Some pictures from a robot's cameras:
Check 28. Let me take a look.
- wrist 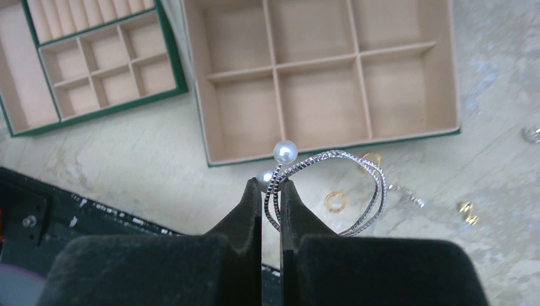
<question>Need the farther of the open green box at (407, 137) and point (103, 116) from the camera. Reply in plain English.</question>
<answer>My answer is point (103, 116).</answer>
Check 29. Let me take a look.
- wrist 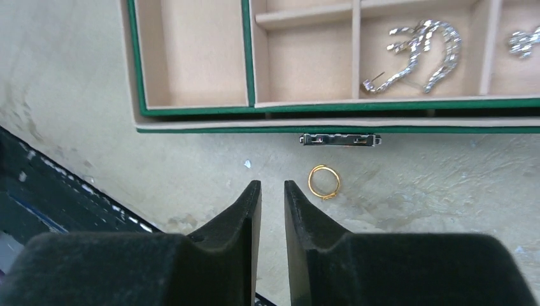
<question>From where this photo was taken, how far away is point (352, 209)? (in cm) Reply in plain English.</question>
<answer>18.9 cm or so.</answer>
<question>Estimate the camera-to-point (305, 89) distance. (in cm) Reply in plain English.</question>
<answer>It's roughly 14.0 cm from the lens.</answer>
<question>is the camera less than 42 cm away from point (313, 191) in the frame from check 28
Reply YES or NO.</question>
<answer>YES</answer>
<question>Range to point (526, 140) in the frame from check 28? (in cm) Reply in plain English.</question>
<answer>28.5 cm or so.</answer>
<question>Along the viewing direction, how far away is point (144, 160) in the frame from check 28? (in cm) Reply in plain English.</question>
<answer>It's about 33.1 cm away.</answer>
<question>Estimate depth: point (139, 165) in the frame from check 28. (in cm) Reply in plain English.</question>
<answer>33.2 cm.</answer>
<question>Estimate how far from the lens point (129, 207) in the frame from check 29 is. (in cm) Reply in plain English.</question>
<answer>Approximately 25.1 cm.</answer>
